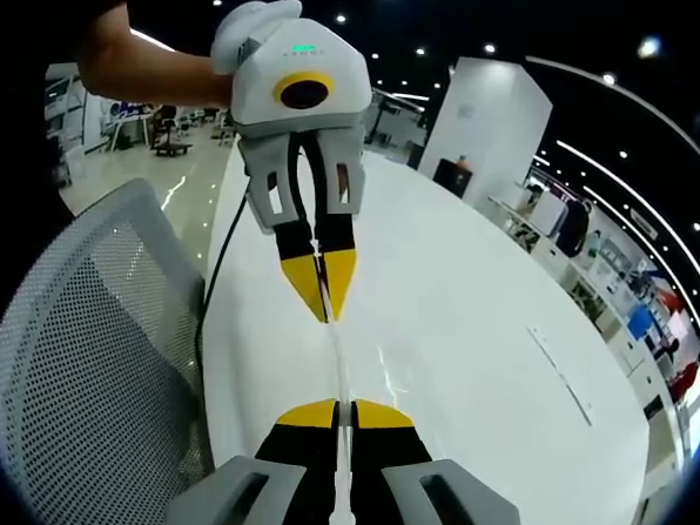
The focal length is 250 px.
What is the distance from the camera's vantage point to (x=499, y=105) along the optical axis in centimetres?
170.2

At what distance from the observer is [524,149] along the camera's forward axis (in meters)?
1.920

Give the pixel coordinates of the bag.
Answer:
[337,361]

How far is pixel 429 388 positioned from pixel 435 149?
2.480 meters

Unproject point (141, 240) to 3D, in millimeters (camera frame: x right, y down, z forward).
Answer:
(-236, -31, 208)

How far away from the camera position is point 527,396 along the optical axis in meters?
0.274

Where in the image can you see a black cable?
(211, 285)

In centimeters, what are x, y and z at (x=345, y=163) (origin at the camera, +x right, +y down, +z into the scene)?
(-0.2, -6.4, 15.2)

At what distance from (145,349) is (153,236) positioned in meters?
0.132

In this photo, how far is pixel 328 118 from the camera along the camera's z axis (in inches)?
4.88

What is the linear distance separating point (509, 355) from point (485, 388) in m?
0.114

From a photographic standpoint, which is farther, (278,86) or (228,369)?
(228,369)

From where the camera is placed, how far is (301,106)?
10.8cm

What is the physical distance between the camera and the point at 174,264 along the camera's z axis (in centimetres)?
25.9

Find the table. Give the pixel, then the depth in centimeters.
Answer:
[460, 331], 35.9 centimeters

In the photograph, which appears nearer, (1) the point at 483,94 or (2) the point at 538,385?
(2) the point at 538,385

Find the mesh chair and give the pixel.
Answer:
[73,367]

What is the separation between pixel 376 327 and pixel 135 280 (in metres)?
0.303

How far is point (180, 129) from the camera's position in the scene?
3.816 m

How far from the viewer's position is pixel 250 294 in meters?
0.298

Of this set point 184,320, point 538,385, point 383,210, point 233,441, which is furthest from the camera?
point 383,210
